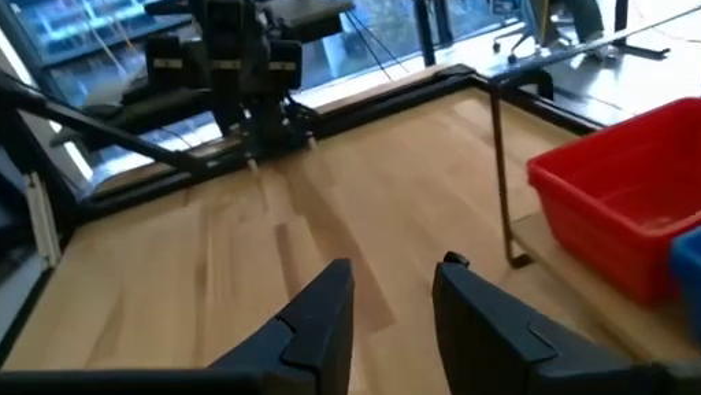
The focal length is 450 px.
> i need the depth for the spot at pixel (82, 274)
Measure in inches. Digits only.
23.4
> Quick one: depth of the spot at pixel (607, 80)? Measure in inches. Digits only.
109.4
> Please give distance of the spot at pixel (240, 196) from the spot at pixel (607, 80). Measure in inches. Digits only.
112.5
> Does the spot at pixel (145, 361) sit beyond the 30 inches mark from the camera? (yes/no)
No
